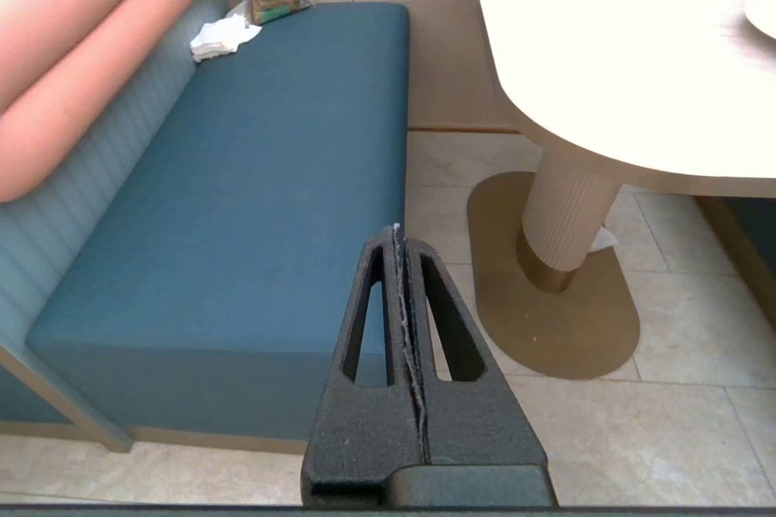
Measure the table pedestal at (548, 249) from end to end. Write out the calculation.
Real size ≈ 48.2 cm
Endpoints: (538, 170), (566, 377)
Apparent size = √((566 − 538)² + (377 − 170)²) = 209 px
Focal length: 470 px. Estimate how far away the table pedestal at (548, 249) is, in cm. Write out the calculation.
Depth = focal length × real size ÷ apparent size = 470 × 48.2 ÷ 209 = 108.4 cm
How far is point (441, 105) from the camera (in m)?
1.653
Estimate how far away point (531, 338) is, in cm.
112.5
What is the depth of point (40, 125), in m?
0.593
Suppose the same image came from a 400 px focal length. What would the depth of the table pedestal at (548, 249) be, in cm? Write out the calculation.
Depth = focal length × real size ÷ apparent size = 400 × 48.2 ÷ 209 = 92.2 cm
